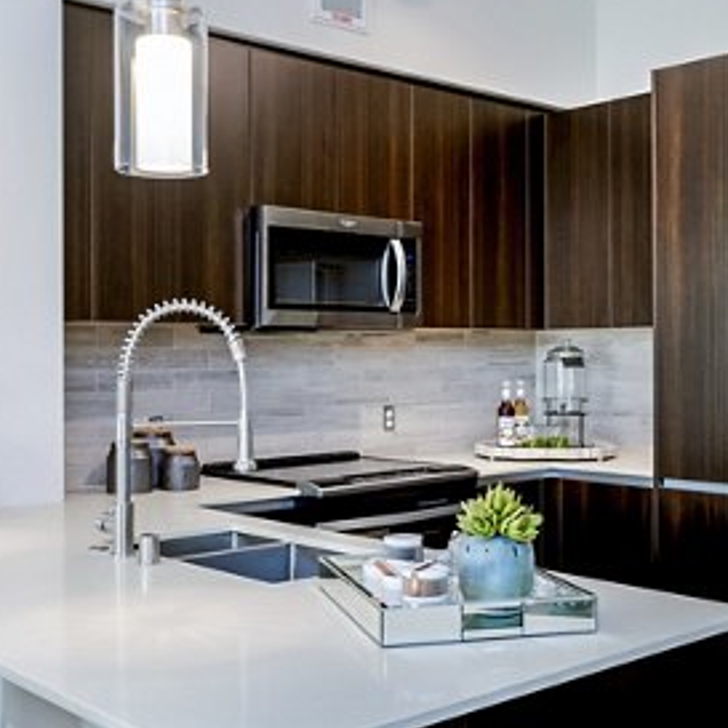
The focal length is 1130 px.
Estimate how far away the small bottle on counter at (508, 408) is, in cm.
467.6
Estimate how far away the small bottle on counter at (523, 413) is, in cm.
471.9
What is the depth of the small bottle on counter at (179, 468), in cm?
352.0
